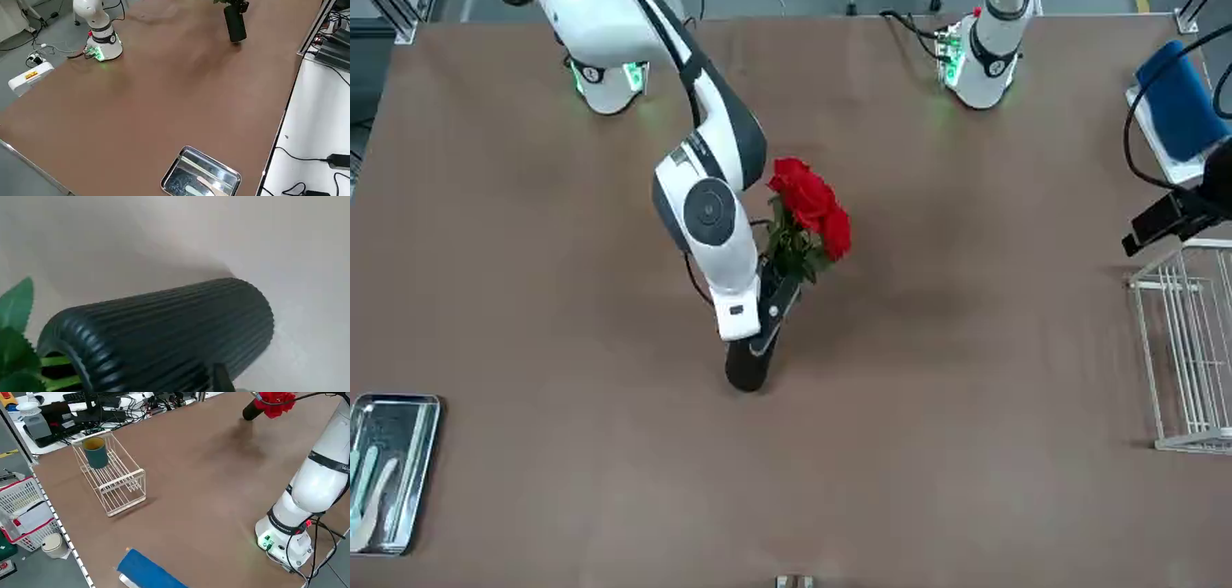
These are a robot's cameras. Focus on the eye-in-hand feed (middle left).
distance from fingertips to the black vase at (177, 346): 3.4 cm
